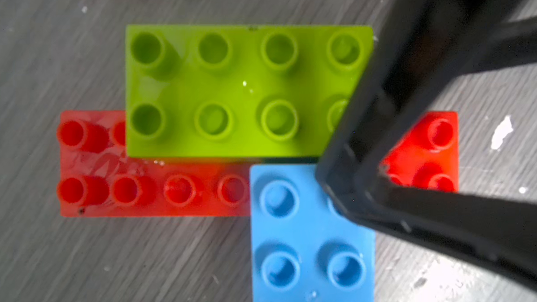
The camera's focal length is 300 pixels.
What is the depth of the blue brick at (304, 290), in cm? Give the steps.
True size ≈ 3.1 cm
Opposite edges: (253, 292), (373, 289)
Size in the image = √((373 - 253)² + (292 - 289)²) = 120 px
Distance from the camera = focal length × true size / size in the image = 300 × 3.1 / 120 = 7.8 cm
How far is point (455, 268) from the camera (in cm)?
11.6
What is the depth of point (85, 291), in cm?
11.2
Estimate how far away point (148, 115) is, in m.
0.075
